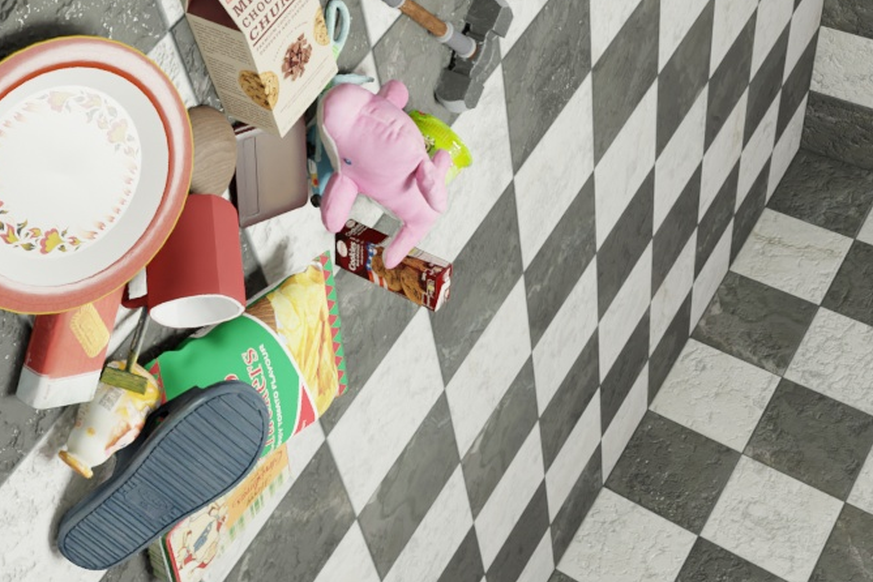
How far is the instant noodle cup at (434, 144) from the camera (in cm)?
142.2
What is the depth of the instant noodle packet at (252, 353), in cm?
127.2
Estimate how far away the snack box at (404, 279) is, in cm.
139.6
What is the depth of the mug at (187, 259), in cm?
108.3
